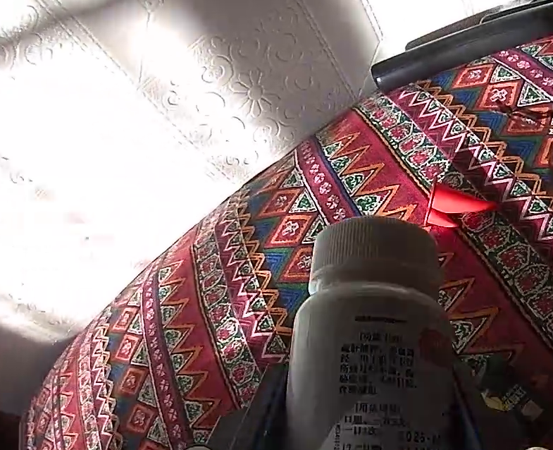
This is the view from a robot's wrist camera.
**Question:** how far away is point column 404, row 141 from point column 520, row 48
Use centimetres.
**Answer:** The vector from point column 520, row 48 to point column 404, row 141 has a length of 14.5 cm.

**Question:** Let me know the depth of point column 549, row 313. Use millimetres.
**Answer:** From the lens, point column 549, row 313 is about 219 mm away.

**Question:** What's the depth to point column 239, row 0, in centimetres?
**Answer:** Looking through the camera, point column 239, row 0 is about 34.5 cm away.

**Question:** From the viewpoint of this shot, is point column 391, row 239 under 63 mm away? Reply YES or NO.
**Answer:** NO.

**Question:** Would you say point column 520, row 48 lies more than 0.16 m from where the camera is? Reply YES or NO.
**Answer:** YES.

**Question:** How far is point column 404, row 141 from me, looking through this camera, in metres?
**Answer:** The camera is separated from point column 404, row 141 by 0.342 m.

